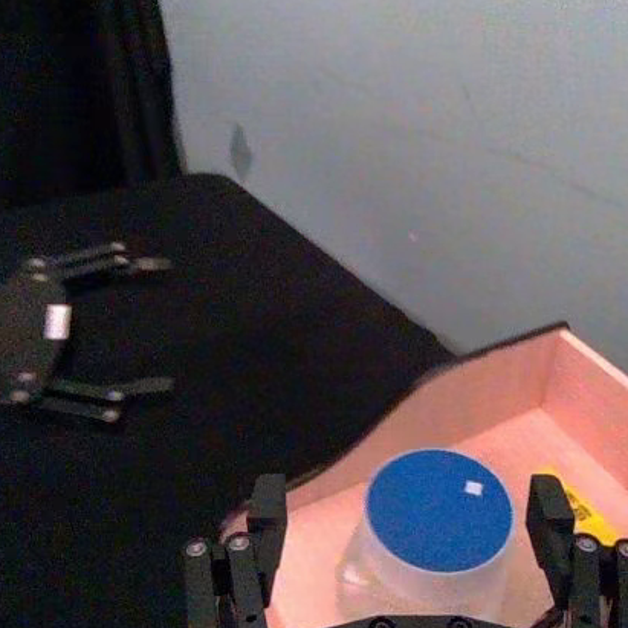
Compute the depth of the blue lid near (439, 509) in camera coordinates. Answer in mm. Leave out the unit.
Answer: 207
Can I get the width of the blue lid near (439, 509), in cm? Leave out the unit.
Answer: 4.9
